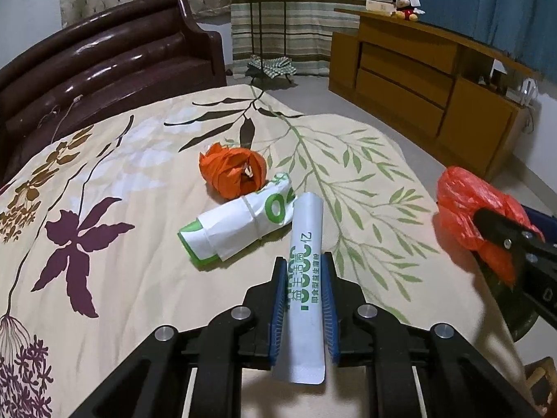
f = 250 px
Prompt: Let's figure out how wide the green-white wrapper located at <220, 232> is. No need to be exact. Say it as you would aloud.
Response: Three centimetres.

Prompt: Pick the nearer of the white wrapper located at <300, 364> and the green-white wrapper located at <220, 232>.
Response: The white wrapper.

